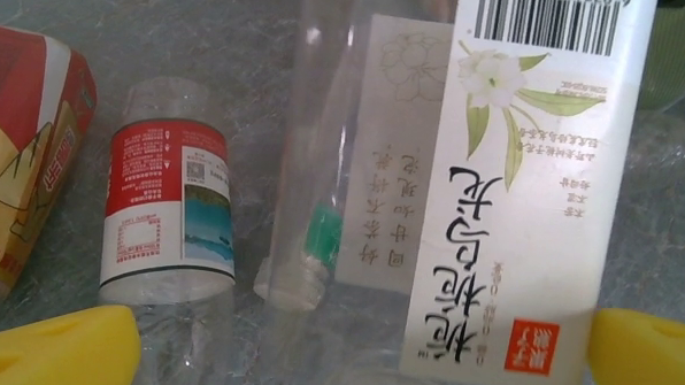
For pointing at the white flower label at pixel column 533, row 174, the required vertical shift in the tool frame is up.
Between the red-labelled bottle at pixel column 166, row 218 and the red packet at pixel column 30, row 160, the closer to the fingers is the red-labelled bottle.
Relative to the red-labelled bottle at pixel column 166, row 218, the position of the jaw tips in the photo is lower.
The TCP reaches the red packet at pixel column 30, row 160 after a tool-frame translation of 17.3 cm left, 2.9 cm down and 13.8 cm forward.
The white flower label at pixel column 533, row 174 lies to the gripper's right.
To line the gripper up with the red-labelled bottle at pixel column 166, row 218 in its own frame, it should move 10.0 cm left and 5.3 cm down.
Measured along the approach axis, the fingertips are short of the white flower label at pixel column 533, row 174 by 0.7 cm.
